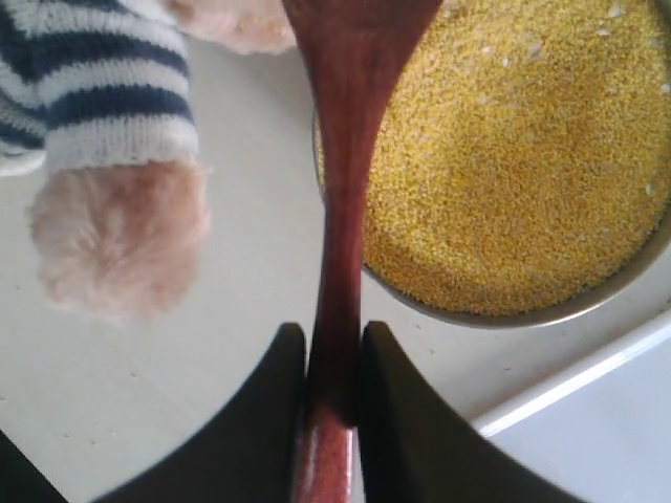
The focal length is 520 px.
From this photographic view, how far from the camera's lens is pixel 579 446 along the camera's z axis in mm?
297

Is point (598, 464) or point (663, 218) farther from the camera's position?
point (598, 464)

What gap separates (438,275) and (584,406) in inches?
5.75

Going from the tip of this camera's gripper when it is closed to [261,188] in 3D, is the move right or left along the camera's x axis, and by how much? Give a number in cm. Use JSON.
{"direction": "left", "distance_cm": 3.8}

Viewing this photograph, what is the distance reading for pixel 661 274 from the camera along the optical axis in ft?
0.915

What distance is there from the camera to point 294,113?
10.34 inches

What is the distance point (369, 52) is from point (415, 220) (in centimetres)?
11.7

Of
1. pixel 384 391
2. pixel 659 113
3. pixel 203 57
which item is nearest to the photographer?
pixel 384 391

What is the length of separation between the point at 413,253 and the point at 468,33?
0.089 metres

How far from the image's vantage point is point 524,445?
297 millimetres

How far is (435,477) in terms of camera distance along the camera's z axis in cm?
6.4

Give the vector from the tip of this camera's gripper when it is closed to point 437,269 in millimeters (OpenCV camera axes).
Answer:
(44, -15, 96)

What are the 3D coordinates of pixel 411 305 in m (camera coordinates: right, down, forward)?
(0.031, 0.030, 0.208)

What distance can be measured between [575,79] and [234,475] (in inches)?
7.91

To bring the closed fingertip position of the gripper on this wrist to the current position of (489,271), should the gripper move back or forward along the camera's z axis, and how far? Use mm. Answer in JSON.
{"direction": "forward", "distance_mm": 94}

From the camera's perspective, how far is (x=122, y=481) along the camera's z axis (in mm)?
300

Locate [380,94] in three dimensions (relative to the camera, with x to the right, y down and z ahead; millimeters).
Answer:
(9, -27, 104)

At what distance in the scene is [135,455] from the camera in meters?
0.296

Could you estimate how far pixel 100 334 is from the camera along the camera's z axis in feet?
0.934

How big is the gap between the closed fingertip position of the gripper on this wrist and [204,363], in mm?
186

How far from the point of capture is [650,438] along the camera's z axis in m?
0.297

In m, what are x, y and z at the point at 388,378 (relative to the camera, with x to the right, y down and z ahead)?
(0.009, 0.026, 0.091)

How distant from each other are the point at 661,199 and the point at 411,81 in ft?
0.363

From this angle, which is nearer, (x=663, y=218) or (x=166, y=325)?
(x=663, y=218)

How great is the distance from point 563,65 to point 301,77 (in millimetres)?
120

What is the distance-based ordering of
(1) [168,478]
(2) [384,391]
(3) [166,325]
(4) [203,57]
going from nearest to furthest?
(1) [168,478]
(2) [384,391]
(4) [203,57]
(3) [166,325]
